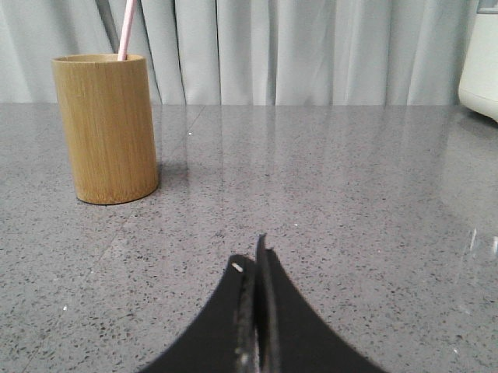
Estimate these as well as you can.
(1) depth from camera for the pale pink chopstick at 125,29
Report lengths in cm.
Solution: 38cm
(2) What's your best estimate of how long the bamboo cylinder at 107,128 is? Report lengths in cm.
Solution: 15cm
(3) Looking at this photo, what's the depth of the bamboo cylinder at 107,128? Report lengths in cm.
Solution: 34cm
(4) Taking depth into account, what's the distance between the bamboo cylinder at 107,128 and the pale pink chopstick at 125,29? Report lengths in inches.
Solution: 4in
